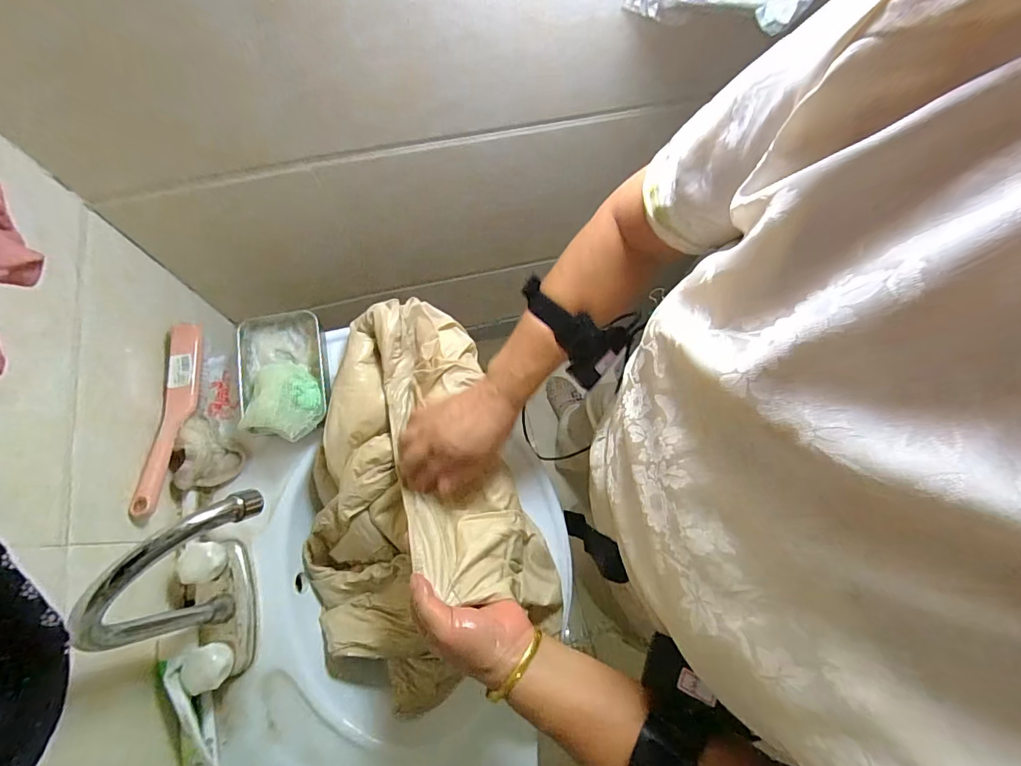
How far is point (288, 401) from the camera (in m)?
0.50
